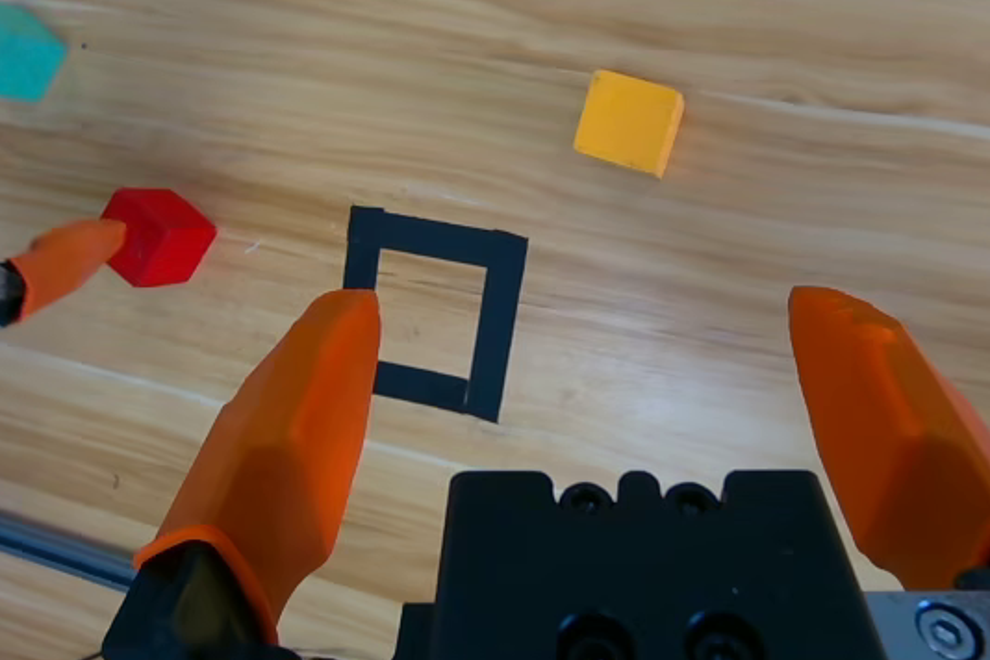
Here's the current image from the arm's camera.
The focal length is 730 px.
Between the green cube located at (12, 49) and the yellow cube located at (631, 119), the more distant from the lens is the green cube.
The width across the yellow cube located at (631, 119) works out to 4.3 cm.
